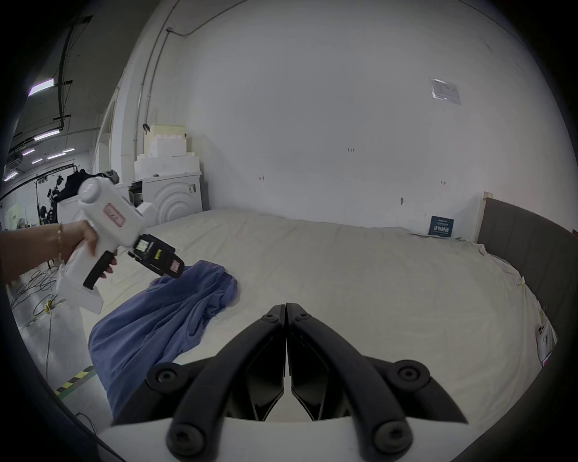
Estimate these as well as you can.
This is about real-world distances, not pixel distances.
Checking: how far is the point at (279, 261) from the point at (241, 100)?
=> Just about 134.5 centimetres.
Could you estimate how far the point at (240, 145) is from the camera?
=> Roughly 123.3 centimetres from the viewpoint.
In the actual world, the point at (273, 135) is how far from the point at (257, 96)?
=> Looks like 38.6 centimetres.
